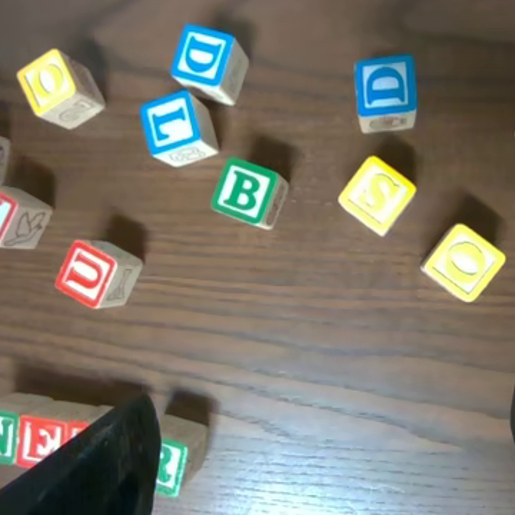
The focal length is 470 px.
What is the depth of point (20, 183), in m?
0.30
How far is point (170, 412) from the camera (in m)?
0.28
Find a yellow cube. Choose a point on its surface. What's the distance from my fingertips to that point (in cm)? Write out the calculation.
Where the fingertips would meet: at (320, 425), depth ≈ 9.5 cm
Yellow cube: at (375, 198), depth ≈ 23.7 cm
Forward = object depth − fingertip depth = 23.7 − 9.5 = 14.2 cm
Right of the fingertips ≈ 2.8 cm
Down from the fingertips ≈ -6.4 cm
Total distance = √(forward² + right² + down²) = √(14.2² + 2.8² + (-6.4)²) = 15.8 cm
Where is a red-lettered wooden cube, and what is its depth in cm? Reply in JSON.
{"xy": [6, 216], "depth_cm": 26.7}
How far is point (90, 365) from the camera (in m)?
0.29
